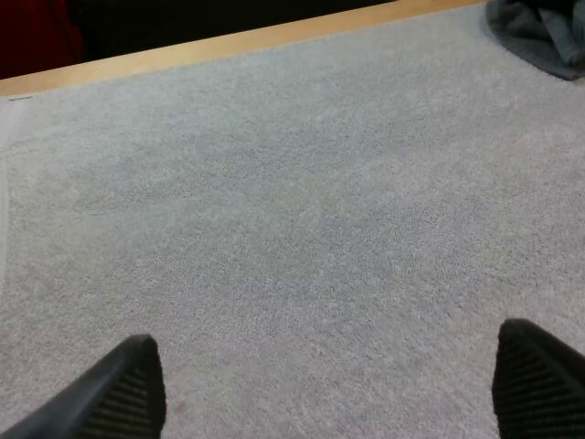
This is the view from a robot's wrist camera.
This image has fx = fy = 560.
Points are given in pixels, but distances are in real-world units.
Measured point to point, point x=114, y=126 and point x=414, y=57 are three hundred thirty millimetres apart.
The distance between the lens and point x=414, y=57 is six hundred seventeen millimetres.
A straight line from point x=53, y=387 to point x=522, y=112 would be four hundred fifty-eight millimetres long.
